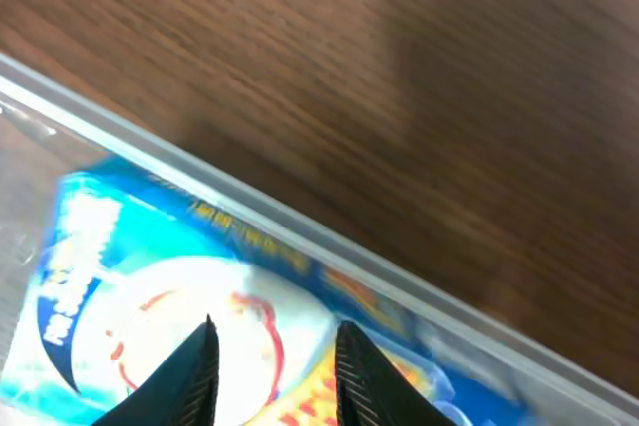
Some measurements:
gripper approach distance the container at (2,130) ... 9.8 centimetres
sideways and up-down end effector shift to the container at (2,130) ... left 12.4 centimetres, up 3.3 centimetres
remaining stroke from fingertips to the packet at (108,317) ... 1.7 centimetres
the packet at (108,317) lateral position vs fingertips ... left 4.9 centimetres
